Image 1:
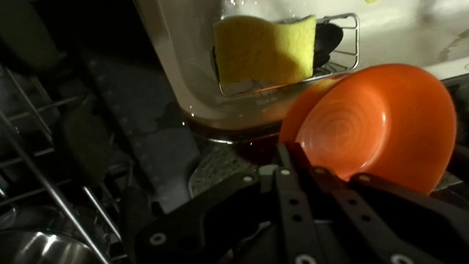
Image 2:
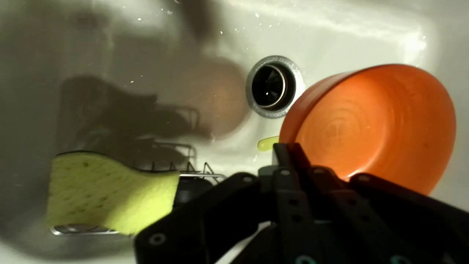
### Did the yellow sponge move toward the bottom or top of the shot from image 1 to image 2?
bottom

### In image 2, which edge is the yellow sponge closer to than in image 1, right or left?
left

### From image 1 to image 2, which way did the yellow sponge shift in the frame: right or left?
left

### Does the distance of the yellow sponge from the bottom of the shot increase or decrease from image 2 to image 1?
increase

